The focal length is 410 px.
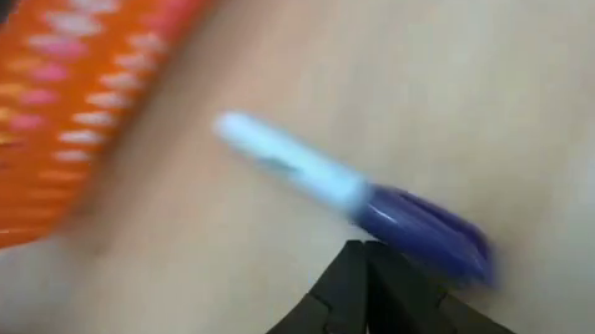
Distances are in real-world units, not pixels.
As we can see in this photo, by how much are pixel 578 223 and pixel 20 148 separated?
5.71 inches

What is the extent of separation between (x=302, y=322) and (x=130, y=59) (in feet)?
0.330

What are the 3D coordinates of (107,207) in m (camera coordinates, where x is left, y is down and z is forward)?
(0.059, 0.013, 0.131)

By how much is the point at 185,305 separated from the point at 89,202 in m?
0.048

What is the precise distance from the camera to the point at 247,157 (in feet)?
0.389

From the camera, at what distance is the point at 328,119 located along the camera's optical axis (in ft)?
0.371

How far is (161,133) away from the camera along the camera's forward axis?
0.424ft

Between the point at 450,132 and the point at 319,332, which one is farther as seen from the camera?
the point at 450,132

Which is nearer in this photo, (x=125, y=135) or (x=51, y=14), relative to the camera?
(x=51, y=14)

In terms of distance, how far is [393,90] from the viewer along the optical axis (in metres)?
0.109

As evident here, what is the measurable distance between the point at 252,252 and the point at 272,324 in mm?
20

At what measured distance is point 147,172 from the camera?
12.8 centimetres

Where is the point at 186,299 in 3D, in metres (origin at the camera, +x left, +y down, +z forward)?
(0.032, 0.038, 0.116)

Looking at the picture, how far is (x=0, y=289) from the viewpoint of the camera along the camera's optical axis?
5.43 inches

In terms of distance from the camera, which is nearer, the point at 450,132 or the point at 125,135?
the point at 450,132

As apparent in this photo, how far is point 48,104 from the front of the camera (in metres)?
0.117

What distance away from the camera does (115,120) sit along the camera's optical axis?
0.441 feet

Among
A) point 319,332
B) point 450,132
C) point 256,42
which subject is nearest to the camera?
point 319,332

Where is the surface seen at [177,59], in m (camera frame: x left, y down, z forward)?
(0.037, -0.034, 0.133)

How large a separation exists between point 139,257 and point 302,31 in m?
0.083

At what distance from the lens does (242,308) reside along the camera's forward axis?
11.1 cm

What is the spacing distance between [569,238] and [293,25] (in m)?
0.093

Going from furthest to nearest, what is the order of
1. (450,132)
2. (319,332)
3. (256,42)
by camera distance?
(256,42) → (450,132) → (319,332)
